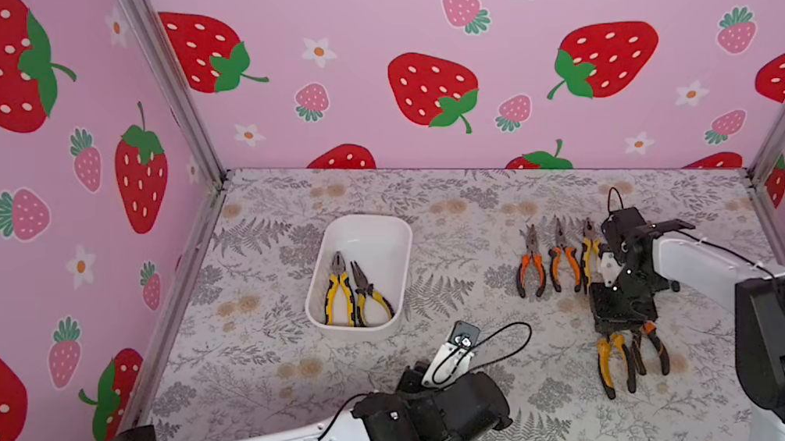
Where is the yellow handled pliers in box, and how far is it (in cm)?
(590, 243), 109.6 cm
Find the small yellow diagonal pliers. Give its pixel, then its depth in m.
(365, 289), 1.034 m
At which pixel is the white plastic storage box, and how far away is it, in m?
(381, 243), 1.096 m
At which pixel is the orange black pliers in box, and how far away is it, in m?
(554, 254), 1.088 m
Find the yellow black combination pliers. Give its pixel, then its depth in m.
(339, 274), 1.050 m
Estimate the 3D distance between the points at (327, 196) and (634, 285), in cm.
66.2
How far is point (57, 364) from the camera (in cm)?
78.4
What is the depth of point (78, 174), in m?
0.83
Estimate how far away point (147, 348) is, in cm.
101.1
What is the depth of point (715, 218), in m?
1.16
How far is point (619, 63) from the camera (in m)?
1.07
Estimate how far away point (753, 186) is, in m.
1.25
